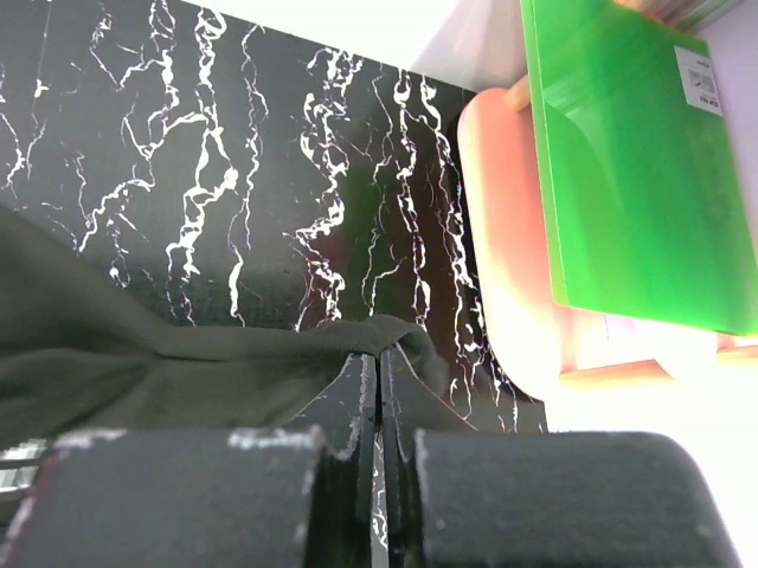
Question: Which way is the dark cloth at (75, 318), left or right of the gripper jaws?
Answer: left

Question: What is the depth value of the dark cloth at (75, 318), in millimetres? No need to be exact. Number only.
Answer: 301

